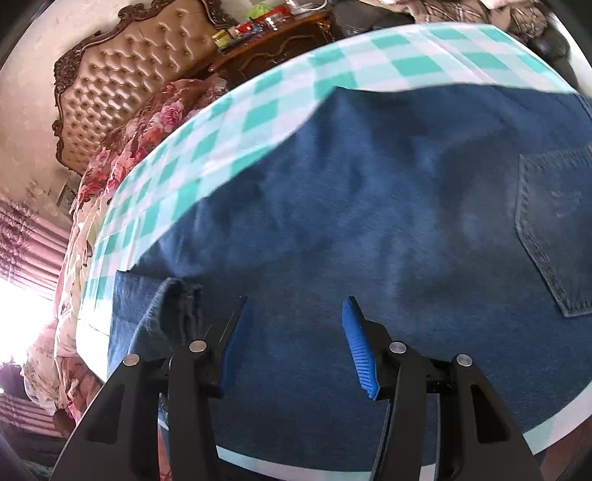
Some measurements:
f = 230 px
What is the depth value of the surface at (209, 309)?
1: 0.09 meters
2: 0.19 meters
2

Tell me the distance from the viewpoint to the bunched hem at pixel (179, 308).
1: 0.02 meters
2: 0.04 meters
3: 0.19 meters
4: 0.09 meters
3

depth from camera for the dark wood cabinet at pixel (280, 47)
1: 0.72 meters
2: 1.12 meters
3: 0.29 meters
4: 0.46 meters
1

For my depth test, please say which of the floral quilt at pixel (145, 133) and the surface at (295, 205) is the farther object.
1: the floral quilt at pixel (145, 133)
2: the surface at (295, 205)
1

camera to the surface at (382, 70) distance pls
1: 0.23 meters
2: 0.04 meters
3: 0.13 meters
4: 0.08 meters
1

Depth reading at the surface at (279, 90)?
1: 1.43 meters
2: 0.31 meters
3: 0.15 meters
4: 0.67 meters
2

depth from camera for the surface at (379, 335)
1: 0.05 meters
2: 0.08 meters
2

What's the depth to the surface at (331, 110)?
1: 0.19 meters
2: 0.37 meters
1

